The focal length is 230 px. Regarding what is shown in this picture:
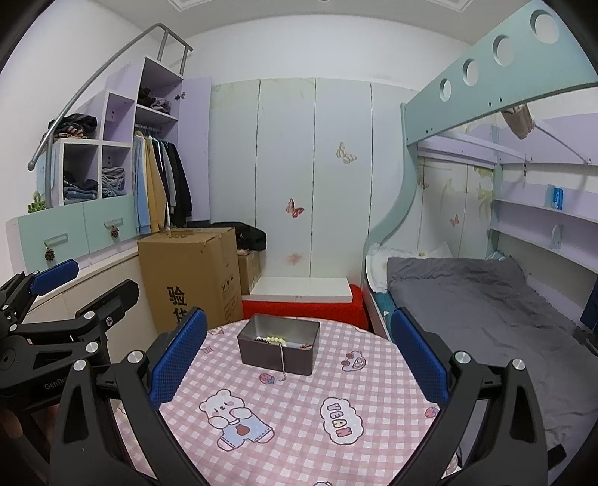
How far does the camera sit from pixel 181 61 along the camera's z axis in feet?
4.242

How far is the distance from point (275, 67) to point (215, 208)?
44.94 inches

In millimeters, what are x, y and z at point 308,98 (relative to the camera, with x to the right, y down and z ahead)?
(70, -991, 1361)

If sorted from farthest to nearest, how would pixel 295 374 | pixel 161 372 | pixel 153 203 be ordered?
pixel 153 203 → pixel 295 374 → pixel 161 372

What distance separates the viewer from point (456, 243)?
4.868ft

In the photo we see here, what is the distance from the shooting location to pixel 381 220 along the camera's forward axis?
4.984 feet

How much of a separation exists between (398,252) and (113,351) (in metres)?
1.799

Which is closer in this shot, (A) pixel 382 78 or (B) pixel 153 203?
(B) pixel 153 203

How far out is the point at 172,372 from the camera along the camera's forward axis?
0.072 metres

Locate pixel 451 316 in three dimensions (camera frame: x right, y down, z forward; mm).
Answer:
(681, 322, 828)

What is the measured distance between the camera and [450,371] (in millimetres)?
60

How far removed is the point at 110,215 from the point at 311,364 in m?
1.117

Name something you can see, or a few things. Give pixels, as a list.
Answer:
- bead strand (274,340)
- pink checked tablecloth (299,448)

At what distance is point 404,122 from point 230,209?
1370 mm

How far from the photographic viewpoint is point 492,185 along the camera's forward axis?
1.338 meters

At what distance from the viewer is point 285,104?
54.39 inches

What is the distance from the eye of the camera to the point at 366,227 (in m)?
1.541

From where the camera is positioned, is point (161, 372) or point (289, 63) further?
point (289, 63)
